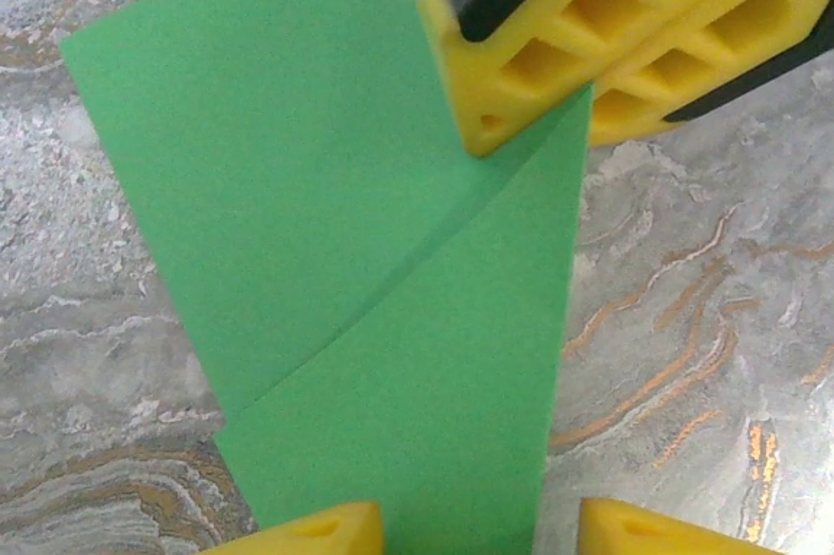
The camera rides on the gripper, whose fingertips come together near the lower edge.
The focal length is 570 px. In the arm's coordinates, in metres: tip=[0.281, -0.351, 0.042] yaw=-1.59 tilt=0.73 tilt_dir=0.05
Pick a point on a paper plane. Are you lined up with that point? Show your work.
Paper plane: at (390, 304)
Going straight down, the gripper lands at: (482, 525)
Gap right in the image ≈ -0.020 m
Gap up in the image ≈ 0.044 m
Image right, in the arm's axes = (cos(yaw), sin(yaw)) = (cos(-1.59), sin(-1.59)) = (-0.019, -1.000)
Image up, in the arm's axes = (-sin(yaw), cos(yaw)) = (1.000, -0.019)
Move = gap right × image right + gap up × image up = -0.020 × (-0.019, -1.000) + 0.044 × (1.000, -0.019) = (0.044, 0.019) m
New position = tip + move = (0.281, -0.351) + (0.044, 0.019) = (0.325, -0.332) m
Distance to move = √(0.044² + 0.019²) = 0.048 m
Lined up (within 0.02 m)? 0.048 ≥ 0.02, so no
